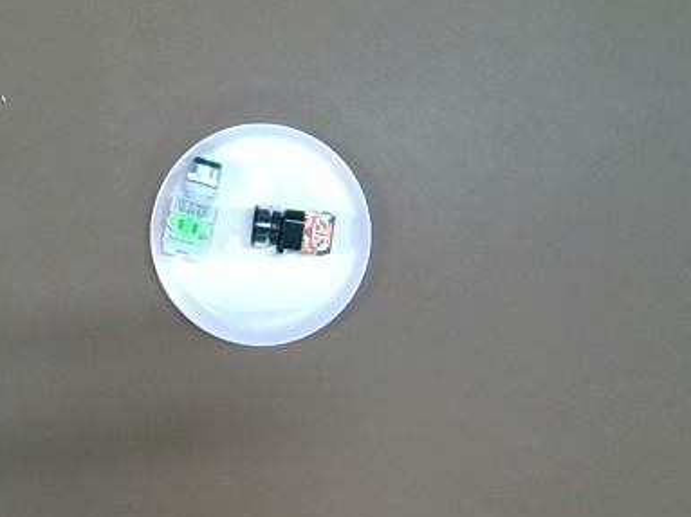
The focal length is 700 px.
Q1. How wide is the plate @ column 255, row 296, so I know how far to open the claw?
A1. 18.4 centimeters.

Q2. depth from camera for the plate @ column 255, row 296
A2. 60.6 centimeters.

